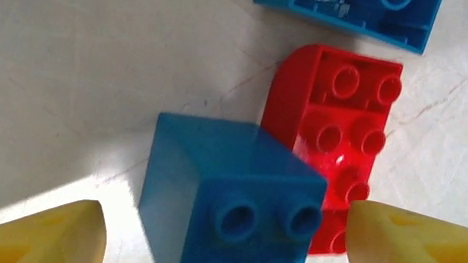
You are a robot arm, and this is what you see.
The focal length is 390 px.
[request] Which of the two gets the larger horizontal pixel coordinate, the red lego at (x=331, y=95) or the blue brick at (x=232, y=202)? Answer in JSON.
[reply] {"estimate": "the red lego"}
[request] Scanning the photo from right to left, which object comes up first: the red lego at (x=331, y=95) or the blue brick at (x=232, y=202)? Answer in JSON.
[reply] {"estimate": "the red lego"}
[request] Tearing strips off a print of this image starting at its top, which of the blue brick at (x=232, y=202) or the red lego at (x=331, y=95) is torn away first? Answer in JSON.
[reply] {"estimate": "the red lego"}
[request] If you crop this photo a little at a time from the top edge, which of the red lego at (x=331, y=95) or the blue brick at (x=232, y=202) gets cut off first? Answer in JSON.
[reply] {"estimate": "the red lego"}
